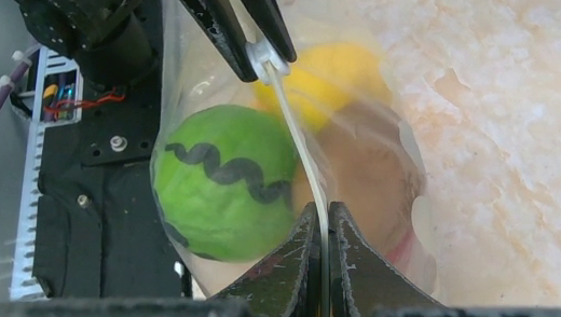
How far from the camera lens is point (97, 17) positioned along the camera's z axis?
33.7 centimetres

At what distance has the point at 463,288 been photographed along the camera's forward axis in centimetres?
33.6

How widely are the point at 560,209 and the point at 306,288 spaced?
1.128ft

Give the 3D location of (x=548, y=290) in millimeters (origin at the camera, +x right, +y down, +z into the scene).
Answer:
(200, 99, 327)

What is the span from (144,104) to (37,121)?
9.8 cm

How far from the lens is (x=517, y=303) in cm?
32.6

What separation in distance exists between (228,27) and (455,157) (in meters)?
0.29

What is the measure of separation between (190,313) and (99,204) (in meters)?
0.39

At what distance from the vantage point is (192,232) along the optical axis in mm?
216

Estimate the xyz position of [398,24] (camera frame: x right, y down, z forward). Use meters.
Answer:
(0.117, -0.132, 0.446)

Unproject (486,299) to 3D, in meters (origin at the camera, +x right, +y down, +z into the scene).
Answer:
(0.152, 0.105, 0.331)

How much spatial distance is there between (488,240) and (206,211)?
0.791ft

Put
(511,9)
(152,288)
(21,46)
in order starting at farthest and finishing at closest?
1. (21,46)
2. (511,9)
3. (152,288)

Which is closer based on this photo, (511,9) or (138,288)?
(138,288)

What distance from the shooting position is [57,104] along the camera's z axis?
441 millimetres

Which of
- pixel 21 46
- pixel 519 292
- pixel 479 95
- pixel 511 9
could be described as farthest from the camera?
pixel 21 46

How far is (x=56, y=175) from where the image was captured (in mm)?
411

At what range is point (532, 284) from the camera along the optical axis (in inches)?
13.00

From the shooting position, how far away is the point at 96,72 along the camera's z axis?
410 millimetres

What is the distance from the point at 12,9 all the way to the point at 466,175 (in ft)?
1.56

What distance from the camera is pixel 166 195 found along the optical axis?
217 millimetres

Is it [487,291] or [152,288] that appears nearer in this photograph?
[487,291]
